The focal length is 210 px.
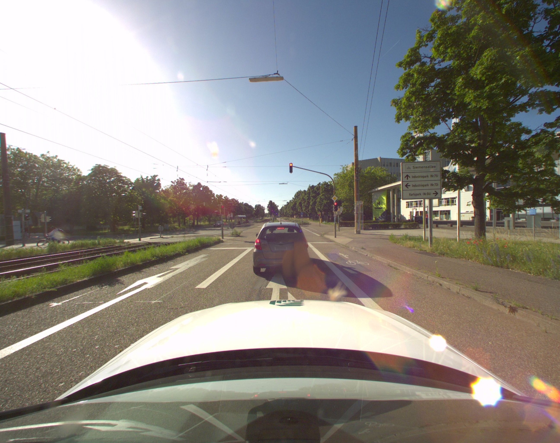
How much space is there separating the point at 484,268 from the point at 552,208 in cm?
730

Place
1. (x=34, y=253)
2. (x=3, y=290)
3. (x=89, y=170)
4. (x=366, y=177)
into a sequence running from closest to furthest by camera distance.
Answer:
(x=3, y=290), (x=34, y=253), (x=89, y=170), (x=366, y=177)

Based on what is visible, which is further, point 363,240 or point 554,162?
point 363,240

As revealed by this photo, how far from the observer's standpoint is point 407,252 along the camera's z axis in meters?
9.34

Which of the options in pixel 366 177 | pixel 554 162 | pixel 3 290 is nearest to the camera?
pixel 3 290

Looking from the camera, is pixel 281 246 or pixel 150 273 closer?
pixel 281 246

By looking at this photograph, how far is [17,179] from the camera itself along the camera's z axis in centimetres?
3858

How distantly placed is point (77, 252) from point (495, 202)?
23.7m

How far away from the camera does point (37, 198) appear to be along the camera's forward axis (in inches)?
1738

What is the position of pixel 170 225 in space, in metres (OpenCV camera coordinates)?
(-32.14, 1.59, 59.44)

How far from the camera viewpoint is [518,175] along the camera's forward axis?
1193 centimetres

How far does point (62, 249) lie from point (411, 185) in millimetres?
19627

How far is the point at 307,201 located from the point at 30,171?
218ft

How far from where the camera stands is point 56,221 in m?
39.8

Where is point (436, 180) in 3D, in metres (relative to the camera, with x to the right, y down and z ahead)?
(7.28, -1.87, 10.02)

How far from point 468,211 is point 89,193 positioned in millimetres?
85953

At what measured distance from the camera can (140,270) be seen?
6.79m

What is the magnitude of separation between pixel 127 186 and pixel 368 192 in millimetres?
52559

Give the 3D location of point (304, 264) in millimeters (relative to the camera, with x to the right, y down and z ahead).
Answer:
(572, 1222, 5812)

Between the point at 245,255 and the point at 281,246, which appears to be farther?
the point at 245,255

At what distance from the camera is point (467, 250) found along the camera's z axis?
7.72 m

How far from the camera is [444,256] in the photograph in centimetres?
815

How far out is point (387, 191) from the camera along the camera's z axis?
47837 millimetres
